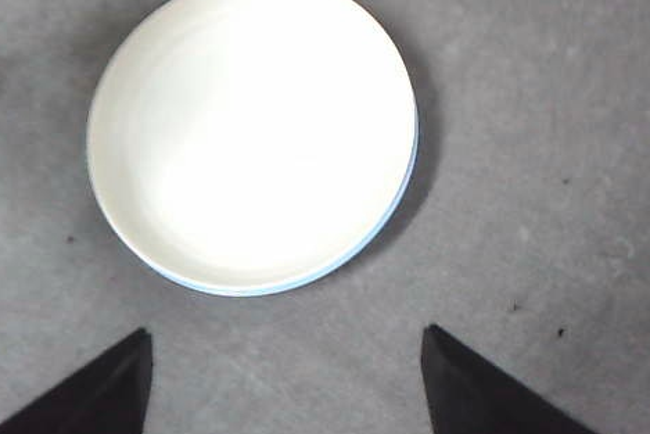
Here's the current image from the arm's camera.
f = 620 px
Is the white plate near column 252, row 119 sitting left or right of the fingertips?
From what I can see, left.
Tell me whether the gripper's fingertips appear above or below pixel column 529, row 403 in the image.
The gripper's fingertips appear above pixel column 529, row 403 in the image.
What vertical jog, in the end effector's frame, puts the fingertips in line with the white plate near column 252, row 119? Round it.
The gripper should go 3 cm down.
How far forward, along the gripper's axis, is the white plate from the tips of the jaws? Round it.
Looks like 30 cm.
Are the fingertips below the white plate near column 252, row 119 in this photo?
Yes.
